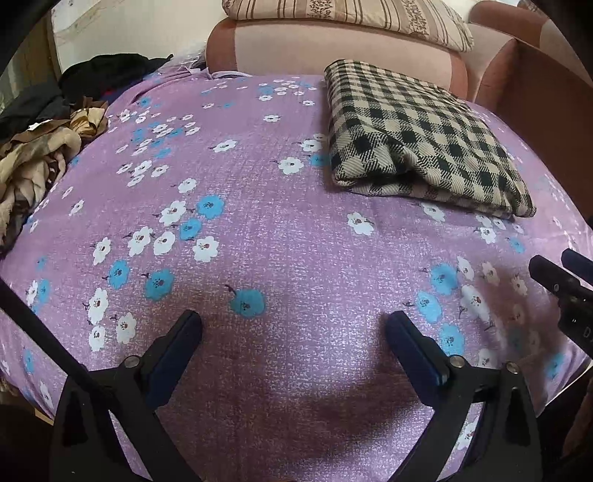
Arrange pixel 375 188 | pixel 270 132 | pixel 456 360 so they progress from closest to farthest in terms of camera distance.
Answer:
pixel 456 360 < pixel 375 188 < pixel 270 132

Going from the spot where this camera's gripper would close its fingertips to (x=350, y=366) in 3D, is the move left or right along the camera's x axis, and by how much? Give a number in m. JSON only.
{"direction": "right", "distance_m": 0.028}

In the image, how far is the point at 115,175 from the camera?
205mm

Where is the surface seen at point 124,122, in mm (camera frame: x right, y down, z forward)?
(-345, -254, 313)

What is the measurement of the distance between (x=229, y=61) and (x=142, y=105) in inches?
10.37

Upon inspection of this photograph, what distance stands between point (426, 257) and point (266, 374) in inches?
4.84

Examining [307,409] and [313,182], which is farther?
[313,182]

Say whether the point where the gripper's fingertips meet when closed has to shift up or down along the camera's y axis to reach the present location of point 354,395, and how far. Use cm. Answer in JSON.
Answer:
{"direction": "down", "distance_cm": 3.8}

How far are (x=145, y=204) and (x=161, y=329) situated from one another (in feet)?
0.395

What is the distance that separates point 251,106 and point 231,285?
291 mm

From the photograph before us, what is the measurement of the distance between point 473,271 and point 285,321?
0.137 meters

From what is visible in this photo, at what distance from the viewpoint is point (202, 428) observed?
8.1 centimetres

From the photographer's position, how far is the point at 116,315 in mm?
110

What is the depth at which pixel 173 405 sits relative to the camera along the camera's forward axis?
3.39 inches

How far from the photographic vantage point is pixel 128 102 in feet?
1.118

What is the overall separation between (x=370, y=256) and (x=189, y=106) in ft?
1.281

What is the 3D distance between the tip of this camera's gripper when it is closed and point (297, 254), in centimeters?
3.2

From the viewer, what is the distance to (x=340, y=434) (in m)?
0.082

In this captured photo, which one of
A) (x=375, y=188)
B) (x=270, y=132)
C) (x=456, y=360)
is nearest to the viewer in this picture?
(x=456, y=360)

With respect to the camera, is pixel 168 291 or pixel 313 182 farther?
pixel 313 182

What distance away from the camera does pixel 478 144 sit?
0.543ft

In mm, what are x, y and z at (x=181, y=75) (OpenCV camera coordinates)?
(-295, -451, 415)

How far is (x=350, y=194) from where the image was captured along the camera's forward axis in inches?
6.98

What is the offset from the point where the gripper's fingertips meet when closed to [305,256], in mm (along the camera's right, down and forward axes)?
(7, -29, 9)

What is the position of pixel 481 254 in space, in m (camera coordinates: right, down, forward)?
(0.149, 0.005, 0.137)

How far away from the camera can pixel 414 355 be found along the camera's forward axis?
0.252 ft

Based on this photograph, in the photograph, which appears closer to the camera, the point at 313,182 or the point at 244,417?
the point at 244,417
